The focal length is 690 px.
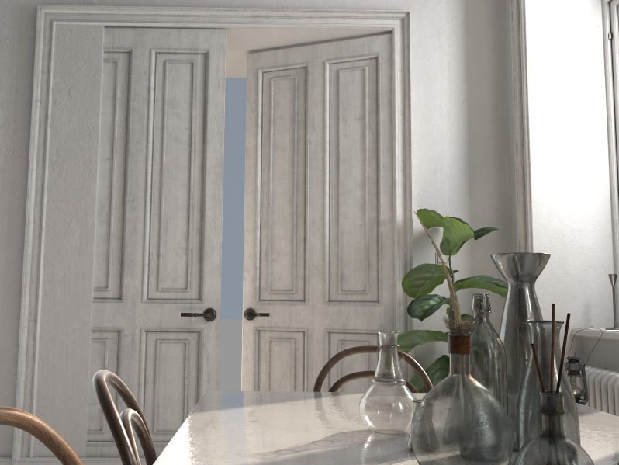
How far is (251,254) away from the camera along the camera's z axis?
4637mm

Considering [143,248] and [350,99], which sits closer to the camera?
[143,248]

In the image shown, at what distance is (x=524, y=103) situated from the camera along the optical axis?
4.08m

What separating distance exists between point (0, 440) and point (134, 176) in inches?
69.8

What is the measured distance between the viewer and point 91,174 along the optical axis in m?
4.24

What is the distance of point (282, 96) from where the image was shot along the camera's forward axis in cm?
470

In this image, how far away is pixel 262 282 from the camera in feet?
15.1

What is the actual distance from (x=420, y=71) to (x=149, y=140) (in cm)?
178

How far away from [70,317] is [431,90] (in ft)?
8.75

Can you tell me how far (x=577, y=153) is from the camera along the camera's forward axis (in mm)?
4042

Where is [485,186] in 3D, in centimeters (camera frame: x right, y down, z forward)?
(111, -29, 437)

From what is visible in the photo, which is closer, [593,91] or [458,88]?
[593,91]

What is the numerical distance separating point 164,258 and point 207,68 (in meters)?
1.25

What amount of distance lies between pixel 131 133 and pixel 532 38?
8.21 feet

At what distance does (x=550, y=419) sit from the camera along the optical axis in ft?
3.07

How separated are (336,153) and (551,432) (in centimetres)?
368

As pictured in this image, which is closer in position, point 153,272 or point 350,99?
point 153,272

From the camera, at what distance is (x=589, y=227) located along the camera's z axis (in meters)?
4.00

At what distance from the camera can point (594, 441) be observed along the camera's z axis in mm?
1476

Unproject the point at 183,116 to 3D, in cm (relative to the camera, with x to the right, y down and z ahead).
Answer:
(-81, -74, 435)

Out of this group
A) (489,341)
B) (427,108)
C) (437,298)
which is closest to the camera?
(489,341)

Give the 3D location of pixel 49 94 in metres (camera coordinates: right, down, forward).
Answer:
(-1.64, -0.87, 4.26)

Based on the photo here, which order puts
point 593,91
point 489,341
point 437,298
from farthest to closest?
point 593,91, point 437,298, point 489,341
